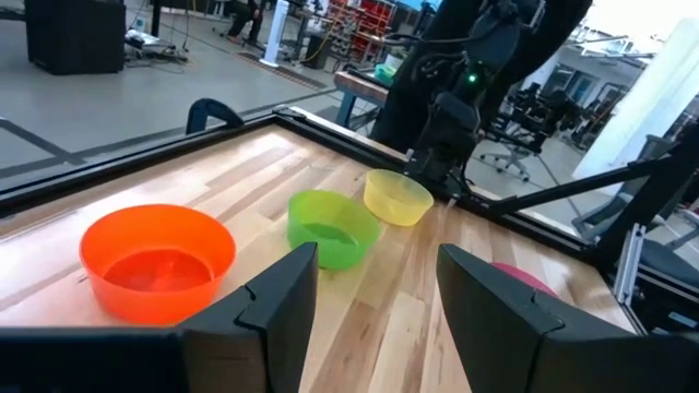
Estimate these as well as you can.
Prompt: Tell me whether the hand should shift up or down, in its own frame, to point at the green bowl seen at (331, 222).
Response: down

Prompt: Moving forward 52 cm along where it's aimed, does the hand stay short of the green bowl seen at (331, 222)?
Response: no

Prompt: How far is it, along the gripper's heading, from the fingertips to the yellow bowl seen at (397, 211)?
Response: 0.419 m

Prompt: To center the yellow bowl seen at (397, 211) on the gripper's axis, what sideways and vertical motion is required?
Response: right: 0.059 m, down: 0.151 m

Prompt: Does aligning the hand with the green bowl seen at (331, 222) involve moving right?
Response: no

